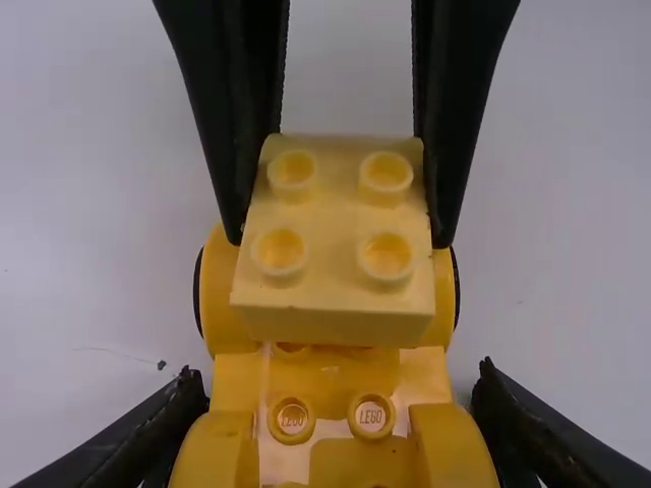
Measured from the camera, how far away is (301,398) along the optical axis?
82mm

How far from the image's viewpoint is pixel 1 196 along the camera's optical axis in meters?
0.138

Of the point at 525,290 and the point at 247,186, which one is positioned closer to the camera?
the point at 247,186

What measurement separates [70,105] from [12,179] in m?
0.041

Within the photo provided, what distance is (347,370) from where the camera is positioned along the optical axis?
0.087m

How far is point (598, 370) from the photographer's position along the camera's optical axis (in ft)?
0.347

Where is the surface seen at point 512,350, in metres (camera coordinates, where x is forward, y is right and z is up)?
(0.109, 0.049, -0.028)

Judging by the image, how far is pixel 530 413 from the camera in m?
0.070

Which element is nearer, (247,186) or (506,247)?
(247,186)

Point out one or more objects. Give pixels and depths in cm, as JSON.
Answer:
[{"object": "pale block", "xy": [333, 234], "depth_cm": 7.3}, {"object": "yellow car", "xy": [335, 381], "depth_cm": 8.6}]

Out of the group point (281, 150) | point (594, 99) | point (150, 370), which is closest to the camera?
point (281, 150)

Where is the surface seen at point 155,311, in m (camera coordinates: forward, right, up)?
(0.115, -0.052, -0.019)

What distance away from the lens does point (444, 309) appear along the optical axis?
9.1 centimetres

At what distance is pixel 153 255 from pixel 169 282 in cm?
1.2

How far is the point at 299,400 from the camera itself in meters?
0.082

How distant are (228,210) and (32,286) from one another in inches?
3.39

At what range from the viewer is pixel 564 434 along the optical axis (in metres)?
0.063
